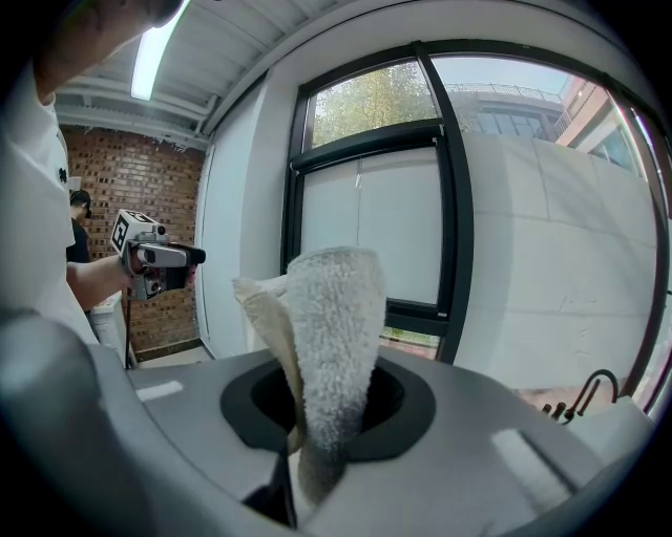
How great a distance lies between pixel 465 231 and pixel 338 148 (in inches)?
25.81

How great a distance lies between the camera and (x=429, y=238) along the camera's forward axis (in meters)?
0.53

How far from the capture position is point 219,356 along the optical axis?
102.0cm

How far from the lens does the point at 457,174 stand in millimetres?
408

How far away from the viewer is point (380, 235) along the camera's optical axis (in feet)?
2.08

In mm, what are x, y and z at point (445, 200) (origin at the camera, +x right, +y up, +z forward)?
(374, 225, 459)

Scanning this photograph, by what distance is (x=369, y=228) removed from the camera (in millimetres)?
661

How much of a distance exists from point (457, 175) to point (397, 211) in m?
0.26

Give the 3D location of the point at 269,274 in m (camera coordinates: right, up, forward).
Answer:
(-0.375, -0.045, 0.840)

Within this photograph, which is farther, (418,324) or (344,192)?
(344,192)

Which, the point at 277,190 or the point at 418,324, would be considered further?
the point at 277,190

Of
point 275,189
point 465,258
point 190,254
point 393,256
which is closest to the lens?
point 190,254

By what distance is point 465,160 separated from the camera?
390 millimetres

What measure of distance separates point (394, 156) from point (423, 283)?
0.54 metres

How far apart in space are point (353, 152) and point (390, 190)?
26.6cm

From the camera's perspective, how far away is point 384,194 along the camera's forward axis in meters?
0.62

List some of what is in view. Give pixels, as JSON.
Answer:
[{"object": "cloth", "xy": [330, 337]}]

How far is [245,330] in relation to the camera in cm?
70.1
